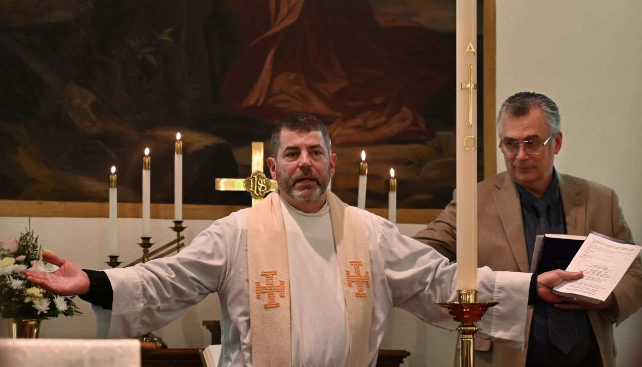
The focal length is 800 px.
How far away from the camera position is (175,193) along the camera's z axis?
188 inches

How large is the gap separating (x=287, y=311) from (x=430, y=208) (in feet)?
7.56

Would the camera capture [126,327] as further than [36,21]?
No

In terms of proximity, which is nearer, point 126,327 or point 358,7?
point 126,327

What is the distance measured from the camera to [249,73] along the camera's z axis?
17.9ft

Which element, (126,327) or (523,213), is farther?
(523,213)

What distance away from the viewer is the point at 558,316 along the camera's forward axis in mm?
4090

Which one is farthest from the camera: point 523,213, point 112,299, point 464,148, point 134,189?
point 134,189

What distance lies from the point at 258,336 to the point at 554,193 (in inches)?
73.9

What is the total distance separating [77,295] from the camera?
316 centimetres

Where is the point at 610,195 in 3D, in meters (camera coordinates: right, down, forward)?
(1.58, 0.06, 4.39)

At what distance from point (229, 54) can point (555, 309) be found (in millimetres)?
2723

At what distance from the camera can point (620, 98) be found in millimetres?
5875

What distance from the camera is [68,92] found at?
16.9 ft

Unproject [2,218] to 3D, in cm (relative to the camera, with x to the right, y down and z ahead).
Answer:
(-192, 21, 484)

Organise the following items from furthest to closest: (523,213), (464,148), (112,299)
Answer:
(523,213) > (112,299) > (464,148)

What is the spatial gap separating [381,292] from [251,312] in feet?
2.16

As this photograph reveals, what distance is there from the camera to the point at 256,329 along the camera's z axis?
352 centimetres

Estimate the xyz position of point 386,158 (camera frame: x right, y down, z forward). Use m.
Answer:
(0.46, -0.18, 5.64)

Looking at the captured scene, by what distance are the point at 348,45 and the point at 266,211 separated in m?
2.12

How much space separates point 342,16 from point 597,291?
9.65 ft

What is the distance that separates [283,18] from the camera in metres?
5.57

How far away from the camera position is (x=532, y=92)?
591 centimetres
